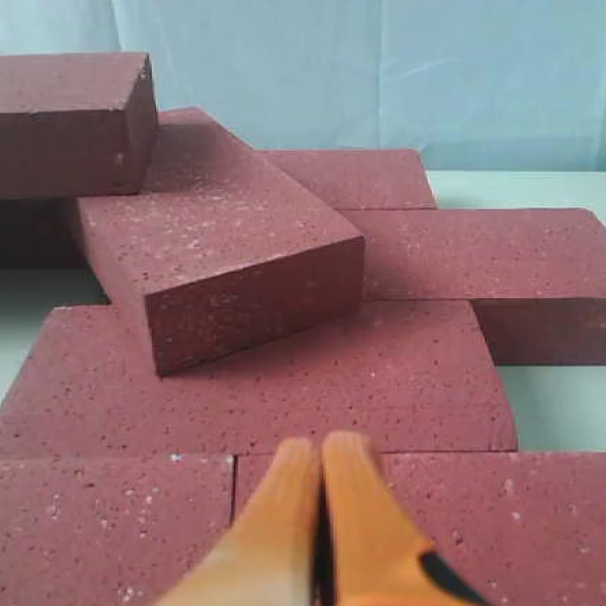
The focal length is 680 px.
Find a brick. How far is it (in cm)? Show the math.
Pixel: (400, 369)
Endpoints: (14, 383), (496, 374)
Apparent size = √((496 - 14)² + (383 - 374)²) = 482 px
Real size ≈ 23.4 cm
Distance from the camera = focal length × real size / apparent size = 680 × 23.4 / 482 = 33.0 cm
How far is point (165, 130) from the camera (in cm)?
47.9
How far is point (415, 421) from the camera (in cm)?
31.2
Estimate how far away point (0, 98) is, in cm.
37.8
